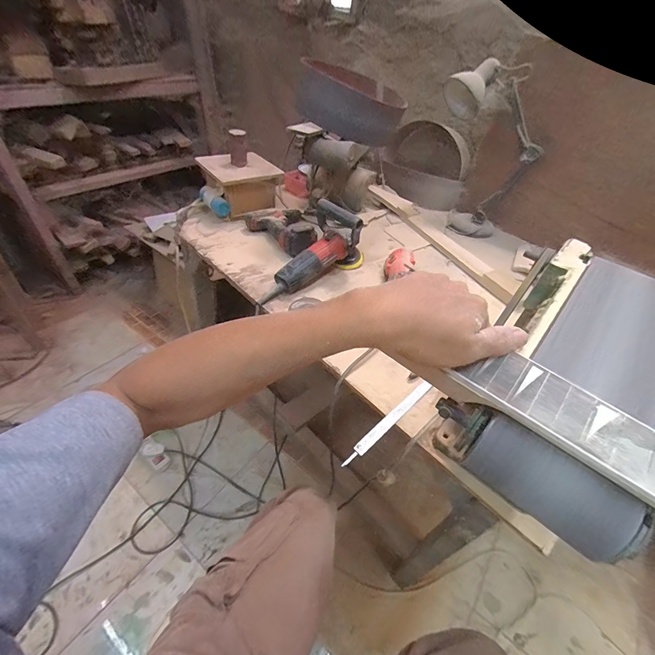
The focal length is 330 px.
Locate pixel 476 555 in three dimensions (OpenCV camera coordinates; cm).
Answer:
(46.2, 70.8, 102.2)

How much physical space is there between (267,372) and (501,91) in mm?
1052

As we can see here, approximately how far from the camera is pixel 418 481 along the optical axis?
116.6cm

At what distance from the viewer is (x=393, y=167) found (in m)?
1.194

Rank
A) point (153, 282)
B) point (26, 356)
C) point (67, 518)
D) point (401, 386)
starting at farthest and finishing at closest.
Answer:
point (153, 282) → point (26, 356) → point (401, 386) → point (67, 518)

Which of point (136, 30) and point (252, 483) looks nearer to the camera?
point (252, 483)

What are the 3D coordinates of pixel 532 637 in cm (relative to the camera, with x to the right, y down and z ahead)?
(56.4, 85.2, 90.7)

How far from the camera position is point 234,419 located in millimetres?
1303

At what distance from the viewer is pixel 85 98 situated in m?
1.334

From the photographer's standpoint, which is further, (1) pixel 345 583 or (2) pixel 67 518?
(1) pixel 345 583

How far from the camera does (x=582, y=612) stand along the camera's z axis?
95.5 centimetres

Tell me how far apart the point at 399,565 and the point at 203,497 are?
64.8 cm

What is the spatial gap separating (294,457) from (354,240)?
81.9cm

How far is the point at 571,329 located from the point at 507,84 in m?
0.861

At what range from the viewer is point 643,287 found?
0.414 meters

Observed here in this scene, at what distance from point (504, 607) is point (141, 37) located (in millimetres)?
2597

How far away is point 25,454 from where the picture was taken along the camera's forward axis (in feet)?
0.686

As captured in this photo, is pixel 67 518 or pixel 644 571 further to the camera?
pixel 644 571

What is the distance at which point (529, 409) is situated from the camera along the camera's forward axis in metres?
0.247

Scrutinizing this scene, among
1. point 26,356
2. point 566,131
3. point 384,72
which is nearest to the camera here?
point 566,131

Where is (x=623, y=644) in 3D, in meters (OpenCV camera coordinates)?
(0.821, 0.877, 0.914)

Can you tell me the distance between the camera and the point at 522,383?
0.261 meters

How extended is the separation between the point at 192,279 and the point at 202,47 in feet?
3.768
